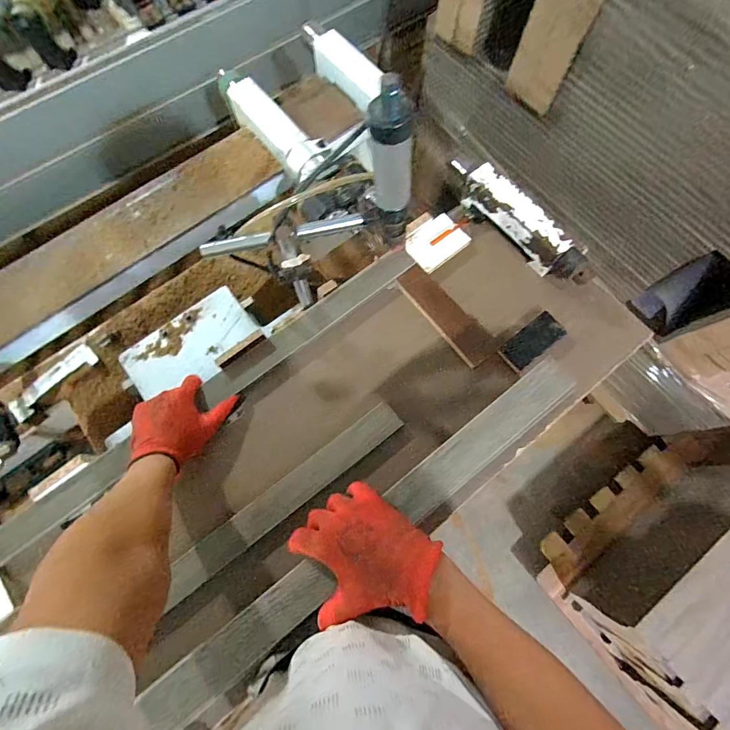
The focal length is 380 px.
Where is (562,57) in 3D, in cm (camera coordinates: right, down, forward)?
(40.5, -63.0, 78.8)

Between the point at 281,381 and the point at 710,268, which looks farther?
the point at 710,268

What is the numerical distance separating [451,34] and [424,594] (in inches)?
47.09

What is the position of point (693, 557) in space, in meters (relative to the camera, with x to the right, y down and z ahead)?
(0.922, 0.541, 1.080)

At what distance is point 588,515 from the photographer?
1.173 m

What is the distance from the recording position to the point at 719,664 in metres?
1.029

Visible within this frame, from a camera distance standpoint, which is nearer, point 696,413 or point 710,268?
point 710,268

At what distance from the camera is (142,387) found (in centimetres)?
67.1

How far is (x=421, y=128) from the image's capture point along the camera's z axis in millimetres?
1197

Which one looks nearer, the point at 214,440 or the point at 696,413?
the point at 214,440

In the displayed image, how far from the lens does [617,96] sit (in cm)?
79.3

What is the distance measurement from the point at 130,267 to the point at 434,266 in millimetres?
545

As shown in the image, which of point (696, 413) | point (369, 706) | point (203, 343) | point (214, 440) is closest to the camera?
point (369, 706)

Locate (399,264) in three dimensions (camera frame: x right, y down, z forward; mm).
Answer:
(57, -165, 633)

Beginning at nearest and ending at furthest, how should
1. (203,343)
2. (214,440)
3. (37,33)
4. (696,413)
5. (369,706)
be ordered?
(369,706) < (214,440) < (203,343) < (37,33) < (696,413)

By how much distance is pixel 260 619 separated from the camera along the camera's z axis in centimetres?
39.5

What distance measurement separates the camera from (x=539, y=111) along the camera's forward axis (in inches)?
35.14

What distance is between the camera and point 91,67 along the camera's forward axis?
896mm

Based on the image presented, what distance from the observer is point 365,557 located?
0.360 metres

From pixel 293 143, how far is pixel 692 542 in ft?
4.745

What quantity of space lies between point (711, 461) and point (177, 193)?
154.9cm

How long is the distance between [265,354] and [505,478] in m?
1.042

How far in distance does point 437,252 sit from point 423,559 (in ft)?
1.581
